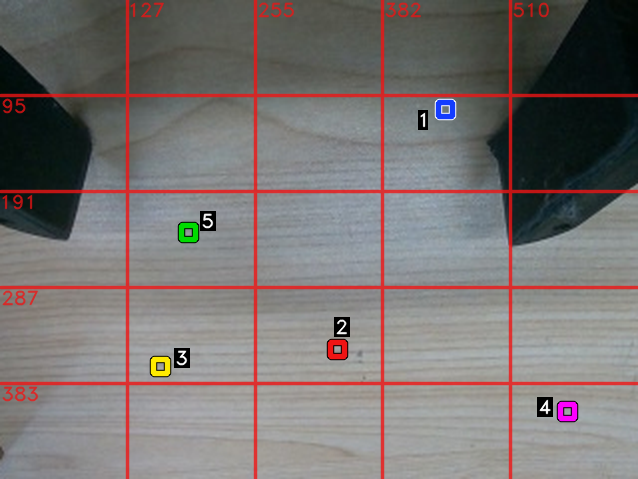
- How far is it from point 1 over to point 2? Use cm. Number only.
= 7.0
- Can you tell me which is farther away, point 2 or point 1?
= point 2
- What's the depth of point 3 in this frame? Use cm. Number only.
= 12.7
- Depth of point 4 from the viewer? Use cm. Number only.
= 12.9
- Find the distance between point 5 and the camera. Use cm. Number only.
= 10.9
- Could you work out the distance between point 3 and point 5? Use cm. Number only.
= 4.5
